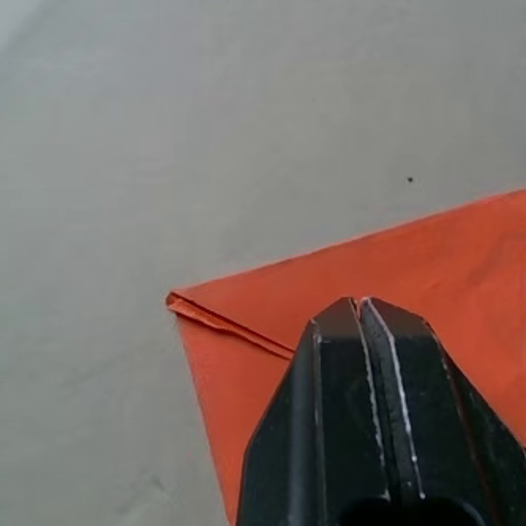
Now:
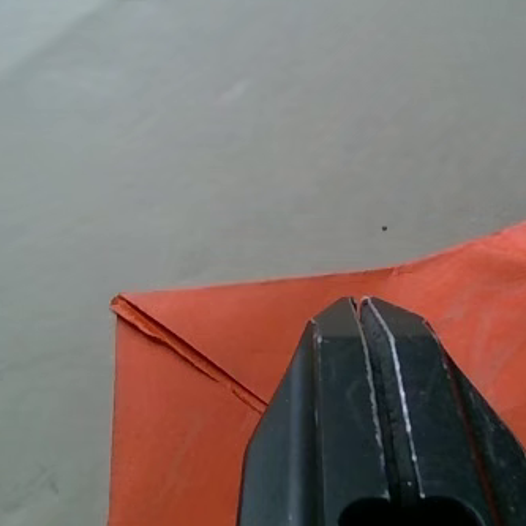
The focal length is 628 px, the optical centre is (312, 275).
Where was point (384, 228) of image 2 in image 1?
[410, 179]
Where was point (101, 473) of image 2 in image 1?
[200, 462]
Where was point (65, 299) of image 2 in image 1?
[118, 299]
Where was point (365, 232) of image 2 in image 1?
[394, 188]
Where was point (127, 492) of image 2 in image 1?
[230, 476]
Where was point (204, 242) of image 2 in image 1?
[241, 220]
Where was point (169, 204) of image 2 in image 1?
[196, 186]
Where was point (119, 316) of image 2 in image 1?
[178, 314]
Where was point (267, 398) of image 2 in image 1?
hidden
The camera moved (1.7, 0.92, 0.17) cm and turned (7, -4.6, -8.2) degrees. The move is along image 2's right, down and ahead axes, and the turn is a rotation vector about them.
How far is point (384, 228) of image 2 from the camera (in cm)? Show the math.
In image 1: (410, 179)
Lens distortion: small
With the camera's turn undone = (410, 179) rotated by (-7, 4.6, 8.2) degrees = (468, 274)
Disparity in x = 468 − 384 = 84 px
Pixels from centre = 468 − 312 = 156 px
Depth = (focal length × move right − pixels from centre × move ahead) ÷ disparity = (628 × 1.7 − 156 × 0.17) ÷ 84 = (1067.6 − 26.52) ÷ 84 = 1041.08 ÷ 84 = 12.4 cm
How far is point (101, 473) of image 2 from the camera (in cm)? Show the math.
In image 1: (200, 462)
Lens distortion: small
With the camera's turn undone = (200, 462) rotated by (-7, 4.6, 8.2) degrees = (216, 531)
Disparity in x = 216 − 101 = 115 px
Pixels from centre = 216 − 312 = -96 px
Depth = (focal length × move right − pixels from centre × move ahead) ÷ disparity = (628 × 1.7 − (-96) × 0.17) ÷ 115 = (1067.6 − (-16.32)) ÷ 115 = 1083.92 ÷ 115 = 9.4 cm
